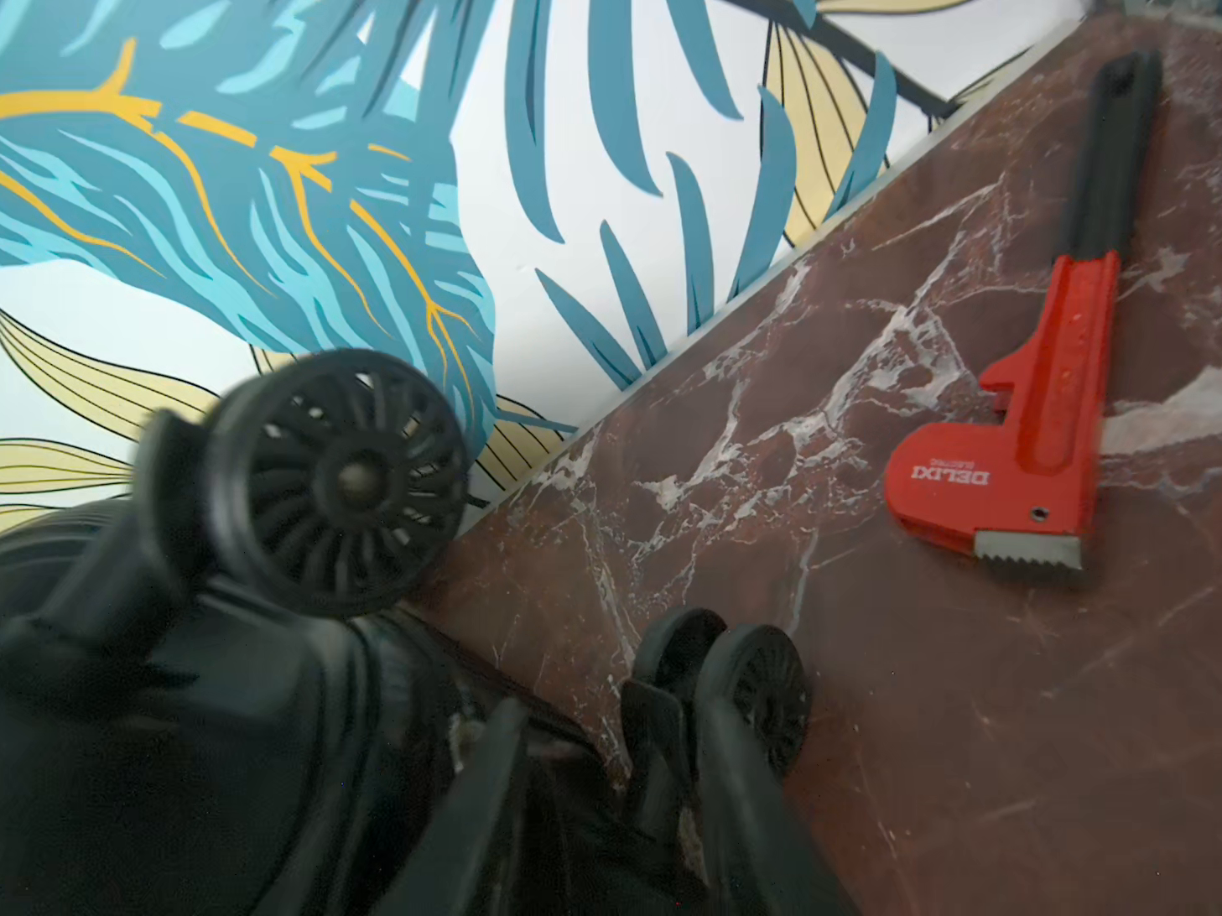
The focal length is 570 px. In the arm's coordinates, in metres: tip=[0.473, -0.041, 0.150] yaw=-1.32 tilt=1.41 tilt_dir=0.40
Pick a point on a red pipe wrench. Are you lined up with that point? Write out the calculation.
Red pipe wrench: pixel (988, 491)
Where the gripper would land, going straight down: (931, 901)
Gap right in the image ≈ 0.066 m
Gap up in the image ≈ 0.085 m
Image right, in the arm's axes = (cos(yaw), sin(yaw)) = (cos(-1.32), sin(-1.32)) = (0.248, -0.969)
Image up, in the arm's axes = (-sin(yaw), cos(yaw)) = (0.969, 0.248)
Move = gap right · image right + gap up · image up = 0.066 · (0.248, -0.969) + 0.085 · (0.969, 0.248) = (0.099, -0.043) m
New position = tip + move = (0.473, -0.041) + (0.099, -0.043) = (0.572, -0.084) m
Length of the move = √(0.099² + (-0.043)²) = 0.108 m
Lined up (within 0.02 m)? 0.108 ≥ 0.02, so no
